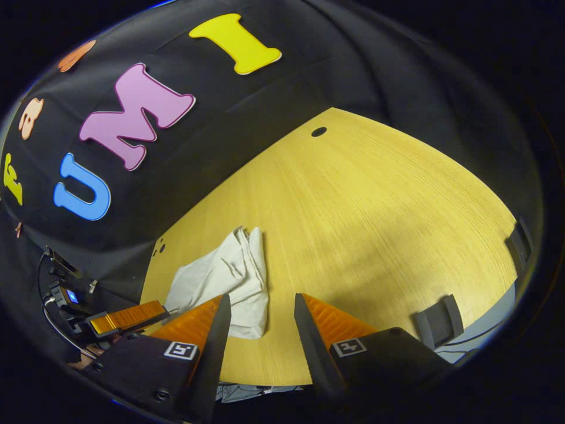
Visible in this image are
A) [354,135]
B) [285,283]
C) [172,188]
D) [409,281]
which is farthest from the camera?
[172,188]

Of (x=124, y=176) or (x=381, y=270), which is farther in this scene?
(x=124, y=176)

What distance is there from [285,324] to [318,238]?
0.176 m

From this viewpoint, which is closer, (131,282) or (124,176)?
(124,176)

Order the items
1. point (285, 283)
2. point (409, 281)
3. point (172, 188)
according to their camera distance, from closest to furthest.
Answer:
point (409, 281), point (285, 283), point (172, 188)

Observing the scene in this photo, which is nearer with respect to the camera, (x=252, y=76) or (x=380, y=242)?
(x=380, y=242)

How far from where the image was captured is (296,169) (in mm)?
499

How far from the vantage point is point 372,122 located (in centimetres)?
43.4

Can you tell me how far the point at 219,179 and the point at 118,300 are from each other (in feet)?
3.165

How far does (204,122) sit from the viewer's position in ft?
1.693

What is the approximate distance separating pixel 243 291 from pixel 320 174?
33.3cm

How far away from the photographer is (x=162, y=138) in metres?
0.494

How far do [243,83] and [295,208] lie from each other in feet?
1.621

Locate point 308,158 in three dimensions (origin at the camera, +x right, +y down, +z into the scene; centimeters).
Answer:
(7.5, -16.6, 50.0)

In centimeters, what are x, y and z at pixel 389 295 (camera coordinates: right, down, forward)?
(14.5, 12.1, 19.7)

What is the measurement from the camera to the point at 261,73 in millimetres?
467

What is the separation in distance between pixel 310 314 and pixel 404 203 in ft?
0.831

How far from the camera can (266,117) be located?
0.589 meters

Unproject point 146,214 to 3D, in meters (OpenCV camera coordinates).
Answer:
(-0.573, 0.009, 0.649)

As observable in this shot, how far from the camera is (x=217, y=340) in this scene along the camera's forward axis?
3.07 inches

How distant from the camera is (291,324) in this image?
0.808 ft

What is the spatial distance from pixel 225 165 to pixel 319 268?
546 millimetres

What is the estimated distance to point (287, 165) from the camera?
1.767ft
